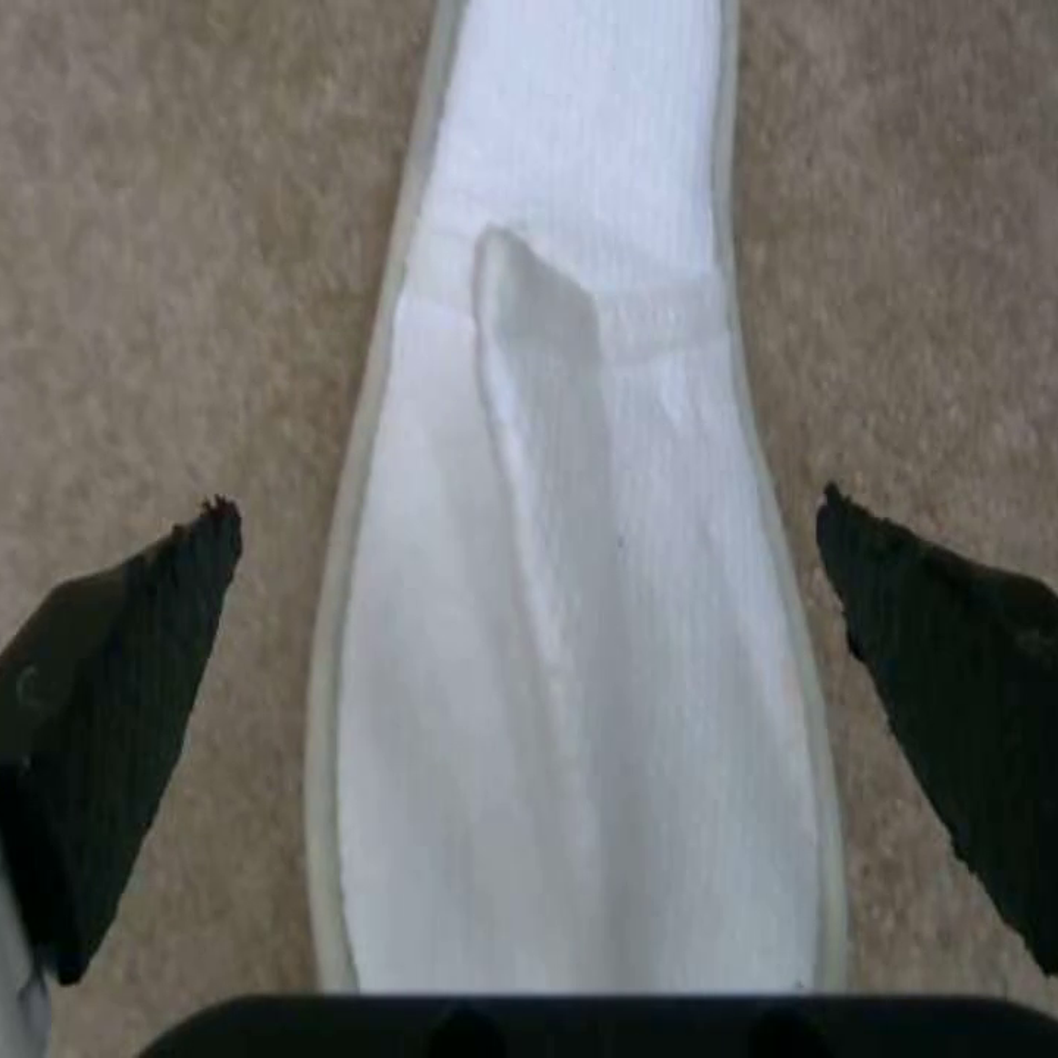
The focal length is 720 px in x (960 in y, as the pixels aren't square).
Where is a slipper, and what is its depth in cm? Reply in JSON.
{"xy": [578, 589], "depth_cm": 13.6}
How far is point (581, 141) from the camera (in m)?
0.174
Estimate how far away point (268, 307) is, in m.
0.190
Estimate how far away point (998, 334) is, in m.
0.205
